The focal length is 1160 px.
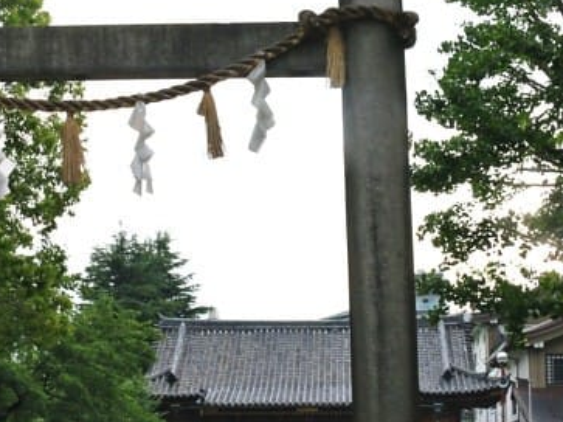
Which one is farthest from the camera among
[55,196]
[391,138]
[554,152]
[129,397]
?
[129,397]

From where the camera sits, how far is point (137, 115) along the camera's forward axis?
25.1 ft

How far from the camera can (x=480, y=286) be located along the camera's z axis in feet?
40.7

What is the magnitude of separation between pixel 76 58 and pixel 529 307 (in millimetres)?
6108

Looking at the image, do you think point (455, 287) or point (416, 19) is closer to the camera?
point (416, 19)

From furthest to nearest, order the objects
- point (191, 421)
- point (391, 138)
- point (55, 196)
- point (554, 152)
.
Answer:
point (191, 421)
point (55, 196)
point (554, 152)
point (391, 138)

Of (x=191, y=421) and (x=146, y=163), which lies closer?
(x=146, y=163)

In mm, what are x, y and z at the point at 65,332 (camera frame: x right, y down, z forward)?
(-3216, 1824, 17328)

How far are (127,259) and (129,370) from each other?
2710 centimetres

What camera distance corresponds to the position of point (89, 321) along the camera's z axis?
27872 millimetres

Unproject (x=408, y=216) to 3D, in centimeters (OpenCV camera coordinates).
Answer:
(82, 4, 746)

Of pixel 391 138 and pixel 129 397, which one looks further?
pixel 129 397

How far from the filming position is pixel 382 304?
725 cm

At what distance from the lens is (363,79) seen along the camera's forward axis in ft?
25.0

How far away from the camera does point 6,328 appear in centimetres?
1678

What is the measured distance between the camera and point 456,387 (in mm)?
38589

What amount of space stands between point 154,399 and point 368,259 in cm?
3123

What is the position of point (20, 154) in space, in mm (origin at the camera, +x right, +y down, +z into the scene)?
(-3590, -768, 16225)

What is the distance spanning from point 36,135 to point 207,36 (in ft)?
28.5

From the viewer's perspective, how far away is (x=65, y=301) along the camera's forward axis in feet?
56.7

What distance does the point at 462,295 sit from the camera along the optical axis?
40.8 feet

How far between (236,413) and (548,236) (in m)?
29.3

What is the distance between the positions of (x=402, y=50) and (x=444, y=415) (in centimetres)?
3224
